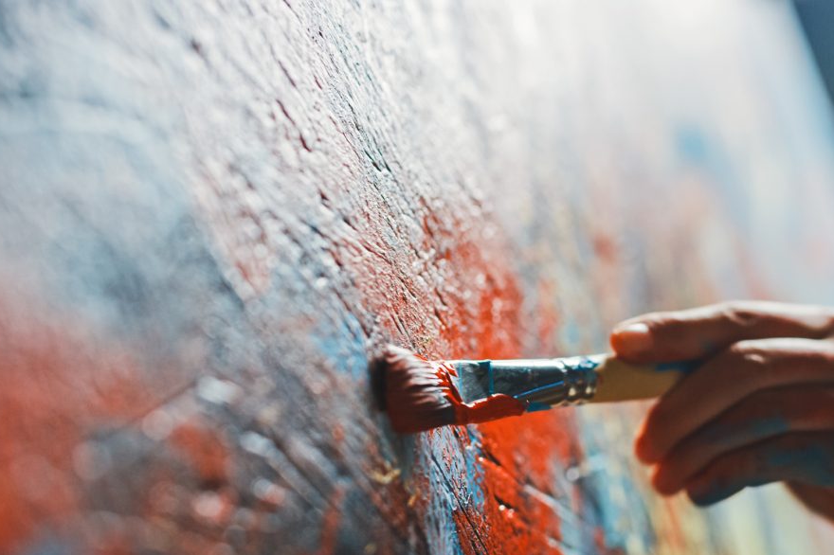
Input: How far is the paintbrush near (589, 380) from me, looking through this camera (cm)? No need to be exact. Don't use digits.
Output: forty-one centimetres
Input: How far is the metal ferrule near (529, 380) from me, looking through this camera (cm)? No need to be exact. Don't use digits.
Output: thirty-nine centimetres
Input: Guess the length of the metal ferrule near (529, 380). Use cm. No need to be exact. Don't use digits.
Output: five centimetres
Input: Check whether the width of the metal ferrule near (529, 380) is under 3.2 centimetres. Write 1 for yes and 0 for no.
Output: 1
